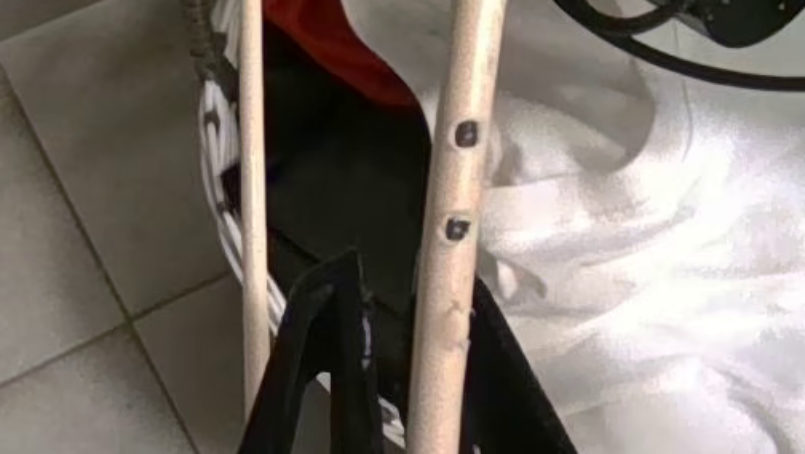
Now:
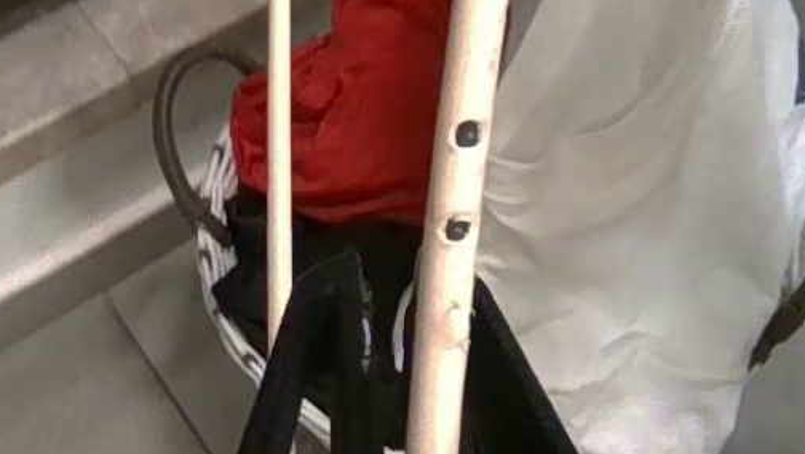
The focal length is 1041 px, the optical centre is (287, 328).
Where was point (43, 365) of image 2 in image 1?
out of view
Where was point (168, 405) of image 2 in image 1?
[62, 210]
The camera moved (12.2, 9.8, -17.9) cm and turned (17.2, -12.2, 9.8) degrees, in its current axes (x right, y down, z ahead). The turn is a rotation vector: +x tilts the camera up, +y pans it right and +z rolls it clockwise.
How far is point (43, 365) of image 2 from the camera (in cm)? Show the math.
Match in image 1: out of view, so can't triangulate
Estimated depth ≈ 102.3 cm
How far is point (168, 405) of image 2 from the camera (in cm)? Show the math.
Match in image 1: (62, 210)
Lens distortion: small
Corrected for the turn = (62, 210) rotated by (-17.2, 12.2, -9.8) degrees = (296, 545)
Disparity in y = 545 - 405 = 140 px
Pixels from centre = 545 - 328 = 217 px
Depth = (focal length × move down - pixels from centre × move ahead) / disparity = (1041 × 9.8 - 217 × (-17.9)) / 140 = (10201.8 - (-3884.3)) / 140 = 14086.1 / 140 = 100.6 cm
